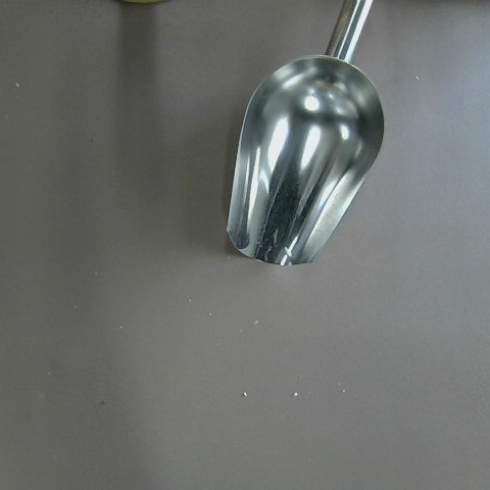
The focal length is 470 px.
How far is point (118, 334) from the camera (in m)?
0.349
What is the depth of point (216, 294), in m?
0.356
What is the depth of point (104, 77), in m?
0.345
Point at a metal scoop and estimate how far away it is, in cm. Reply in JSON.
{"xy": [312, 130], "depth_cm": 33.3}
